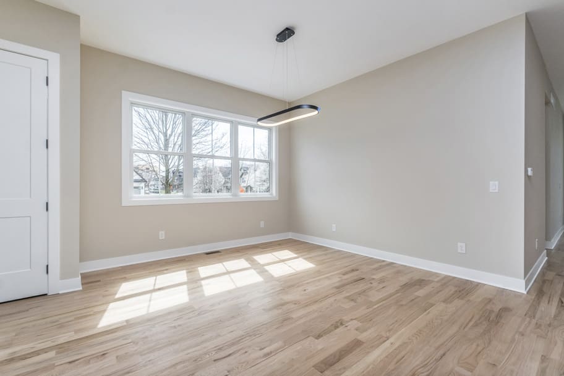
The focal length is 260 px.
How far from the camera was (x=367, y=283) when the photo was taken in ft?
10.3

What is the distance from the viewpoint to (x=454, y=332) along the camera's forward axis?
208 centimetres

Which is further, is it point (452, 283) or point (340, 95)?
point (340, 95)

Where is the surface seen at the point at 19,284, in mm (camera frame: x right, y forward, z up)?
(-2663, 2656, -979)

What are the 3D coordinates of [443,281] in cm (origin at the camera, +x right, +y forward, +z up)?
(195, 315, -113)

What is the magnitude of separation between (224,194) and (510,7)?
4624 mm

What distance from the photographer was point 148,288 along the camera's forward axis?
9.75 ft

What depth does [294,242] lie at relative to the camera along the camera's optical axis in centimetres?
538

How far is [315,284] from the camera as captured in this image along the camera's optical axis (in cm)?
308

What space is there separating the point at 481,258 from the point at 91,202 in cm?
504

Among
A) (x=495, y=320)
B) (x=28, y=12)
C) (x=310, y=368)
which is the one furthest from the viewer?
(x=28, y=12)

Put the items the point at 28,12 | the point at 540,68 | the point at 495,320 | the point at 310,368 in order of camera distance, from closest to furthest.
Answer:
the point at 310,368 → the point at 495,320 → the point at 28,12 → the point at 540,68

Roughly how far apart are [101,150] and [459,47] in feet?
16.1

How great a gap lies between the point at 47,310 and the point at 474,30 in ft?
17.9

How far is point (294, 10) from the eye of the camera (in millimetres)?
2830

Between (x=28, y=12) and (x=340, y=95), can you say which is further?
(x=340, y=95)

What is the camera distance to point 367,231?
14.3 ft

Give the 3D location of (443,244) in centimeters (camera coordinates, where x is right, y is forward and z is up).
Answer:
(214, 346, -74)

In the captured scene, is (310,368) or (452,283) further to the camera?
(452,283)

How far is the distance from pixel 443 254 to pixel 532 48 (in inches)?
108

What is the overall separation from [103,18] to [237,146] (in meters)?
2.72

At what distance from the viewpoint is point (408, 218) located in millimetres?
3820

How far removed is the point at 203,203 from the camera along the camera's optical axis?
4578mm
